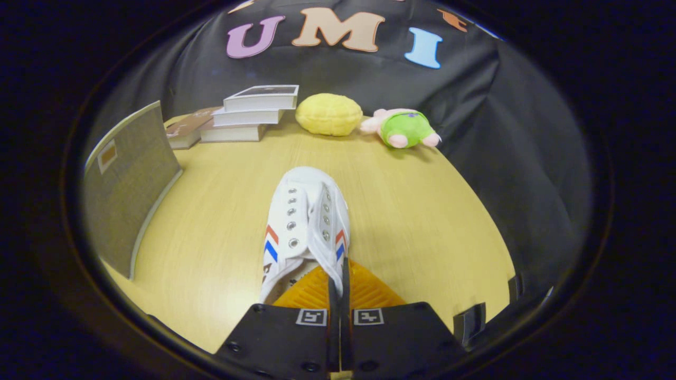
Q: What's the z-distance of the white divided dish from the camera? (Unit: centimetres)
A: white divided dish not visible
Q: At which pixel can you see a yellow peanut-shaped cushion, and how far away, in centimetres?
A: <328, 114>, 35.2 cm
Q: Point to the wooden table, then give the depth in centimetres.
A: <422, 221>, 25.3 cm
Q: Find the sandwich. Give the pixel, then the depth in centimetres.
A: can't see any sandwich
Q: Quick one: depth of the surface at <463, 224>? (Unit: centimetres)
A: approx. 26.2 cm
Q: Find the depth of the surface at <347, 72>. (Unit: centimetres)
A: approx. 55.3 cm
